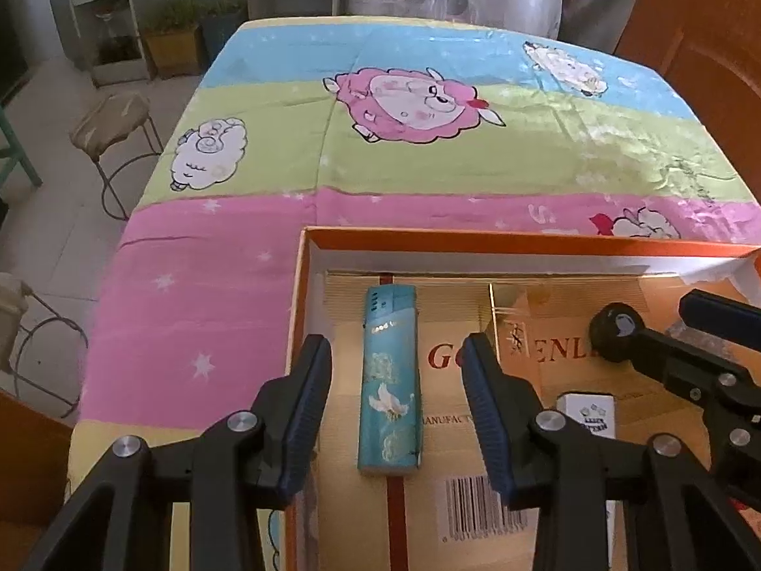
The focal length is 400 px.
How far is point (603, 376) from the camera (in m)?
0.168
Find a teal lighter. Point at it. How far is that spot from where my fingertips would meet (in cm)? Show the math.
Where the fingertips would meet: pixel (399, 346), depth ≈ 13.1 cm
Teal lighter: pixel (390, 382), depth ≈ 14.7 cm
Forward = object depth − fingertip depth = 14.7 − 13.1 = 1.6 cm
Right of the fingertips ≈ -0.3 cm
Down from the fingertips ≈ 1.9 cm
Distance = √(forward² + right² + down²) = √(1.6² + (-0.3)² + 1.9²) = 2.5 cm
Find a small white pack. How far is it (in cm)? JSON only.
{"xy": [589, 414], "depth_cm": 14.1}
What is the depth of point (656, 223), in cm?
24.2
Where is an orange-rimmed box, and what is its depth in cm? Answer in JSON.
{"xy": [527, 240], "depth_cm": 17.9}
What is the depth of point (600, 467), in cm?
6.1
